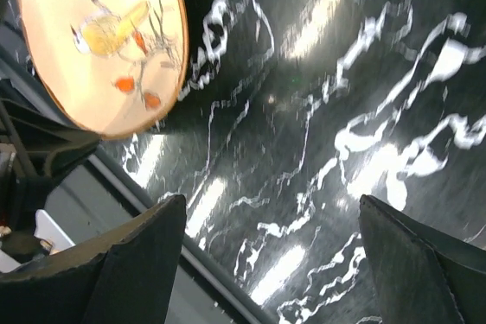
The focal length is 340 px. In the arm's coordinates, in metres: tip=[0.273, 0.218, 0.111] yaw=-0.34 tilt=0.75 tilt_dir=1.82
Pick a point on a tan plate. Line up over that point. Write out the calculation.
Tan plate: at (103, 8)
Where the gripper would land: (338, 153)
Error right in the picture ≈ -0.202 m
Error up in the picture ≈ 0.108 m
Picture right, in the arm's axes = (cos(yaw), sin(yaw)) = (cos(-0.34), sin(-0.34)) = (0.943, -0.333)
Picture up, in the arm's axes = (-sin(yaw), cos(yaw)) = (0.333, 0.943)
Move = error right · picture right + error up · picture up = -0.202 · (0.943, -0.333) + 0.108 · (0.333, 0.943) = (-0.155, 0.169) m
Target = tip + move = (0.273, 0.218) + (-0.155, 0.169) = (0.118, 0.387) m
Length of the move = √((-0.155)² + 0.169²) = 0.229 m
Lined up already (within 0.02 m)? 0.229 ≥ 0.02, so no
